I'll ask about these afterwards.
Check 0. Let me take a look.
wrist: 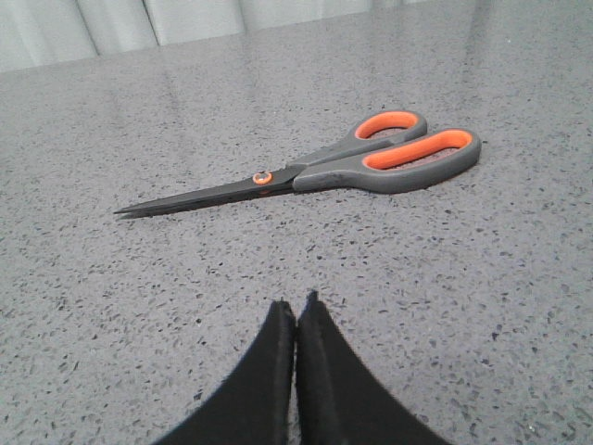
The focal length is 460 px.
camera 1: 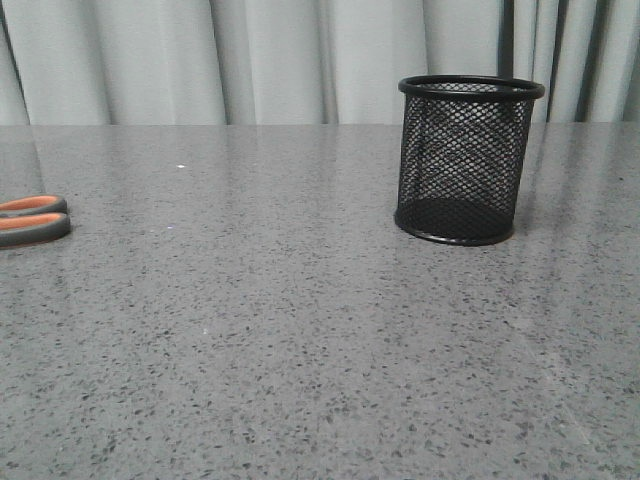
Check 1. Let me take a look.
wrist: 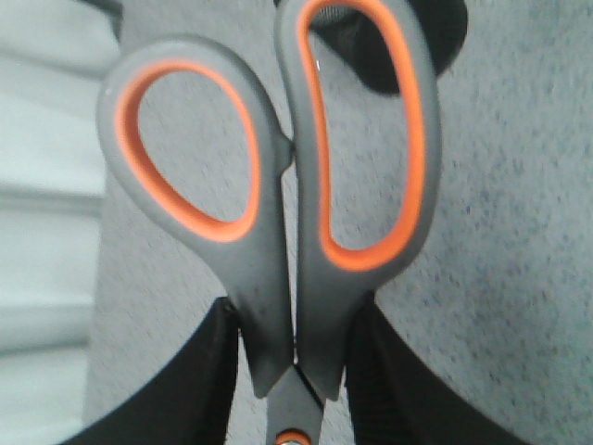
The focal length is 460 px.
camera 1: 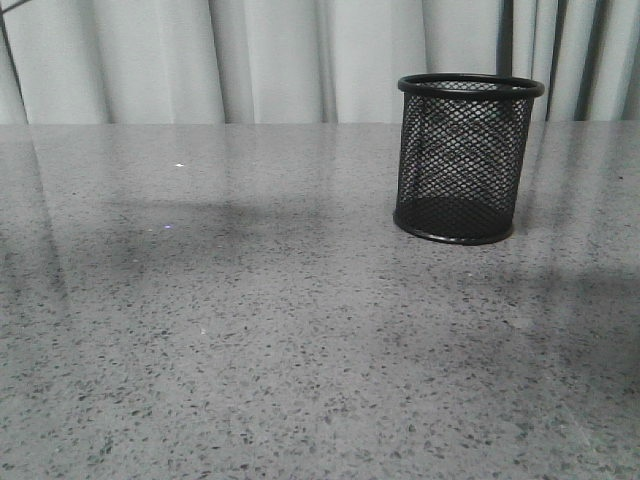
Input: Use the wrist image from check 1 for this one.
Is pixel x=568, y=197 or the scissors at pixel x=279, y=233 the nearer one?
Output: It's the scissors at pixel x=279, y=233.
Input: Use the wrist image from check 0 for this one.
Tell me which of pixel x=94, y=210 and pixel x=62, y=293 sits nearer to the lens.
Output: Pretty sure it's pixel x=62, y=293.
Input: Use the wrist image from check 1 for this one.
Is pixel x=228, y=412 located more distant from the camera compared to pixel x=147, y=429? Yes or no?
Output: Yes.
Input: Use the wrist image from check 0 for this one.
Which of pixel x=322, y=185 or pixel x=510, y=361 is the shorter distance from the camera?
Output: Pixel x=510, y=361.
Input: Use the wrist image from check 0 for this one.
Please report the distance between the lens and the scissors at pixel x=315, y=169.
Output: Roughly 25.0cm.
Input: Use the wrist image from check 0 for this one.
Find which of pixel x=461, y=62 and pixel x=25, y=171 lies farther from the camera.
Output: Farther: pixel x=461, y=62
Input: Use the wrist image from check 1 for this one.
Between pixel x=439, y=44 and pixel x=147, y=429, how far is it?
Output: ~28.6cm
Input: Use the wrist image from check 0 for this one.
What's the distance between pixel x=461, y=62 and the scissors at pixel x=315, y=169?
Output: Estimated: 20.2cm.
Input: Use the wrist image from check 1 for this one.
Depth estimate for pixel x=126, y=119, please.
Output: I'd estimate 11.1cm.
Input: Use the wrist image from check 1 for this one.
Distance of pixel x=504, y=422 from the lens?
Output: About 24.3cm from the camera.
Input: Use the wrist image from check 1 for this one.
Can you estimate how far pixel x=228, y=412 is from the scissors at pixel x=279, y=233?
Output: Around 3.9cm, point to point.
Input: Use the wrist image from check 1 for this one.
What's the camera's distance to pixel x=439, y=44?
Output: I'd say 29.1cm.
